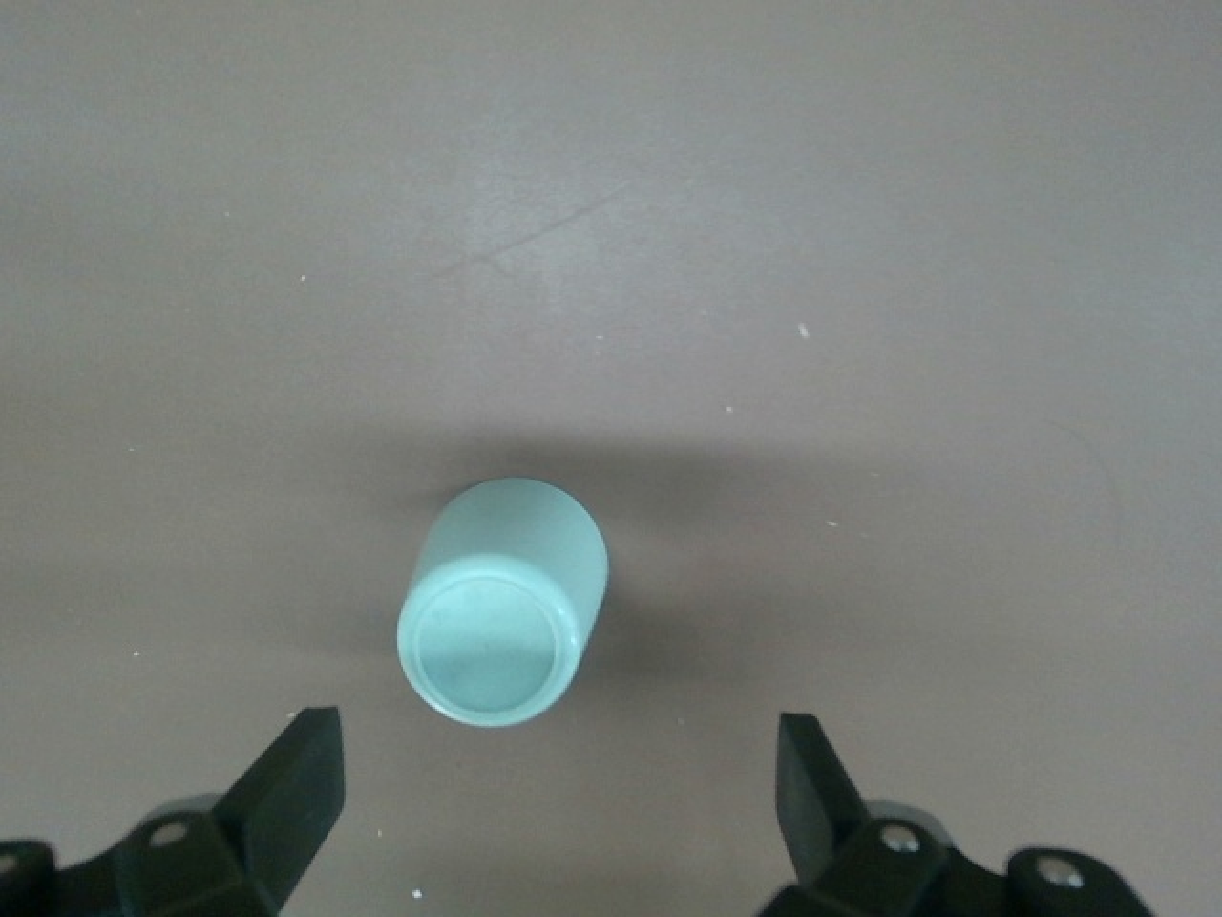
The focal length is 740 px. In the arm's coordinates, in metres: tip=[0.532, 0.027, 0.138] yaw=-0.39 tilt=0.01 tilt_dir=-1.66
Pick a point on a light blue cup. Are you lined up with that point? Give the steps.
Light blue cup: pixel (506, 591)
Spot straight below the gripper: (577, 630)
Gap right in the picture ≈ -0.021 m
Gap up in the picture ≈ 0.014 m
Picture right, in the arm's axes = (cos(yaw), sin(yaw)) = (cos(-0.39), sin(-0.39)) = (0.925, -0.380)
Picture up, in the arm's axes = (-sin(yaw), cos(yaw)) = (0.380, 0.925)
Move = gap right × picture right + gap up × picture up = -0.021 × (0.925, -0.380) + 0.014 × (0.380, 0.925) = (-0.014, 0.021) m
New position = tip + move = (0.532, 0.027) + (-0.014, 0.021) = (0.518, 0.048) m
Distance to move = √((-0.014)² + 0.021²) = 0.025 m
Lined up (within 0.02 m)? 0.025 ≥ 0.02, so no
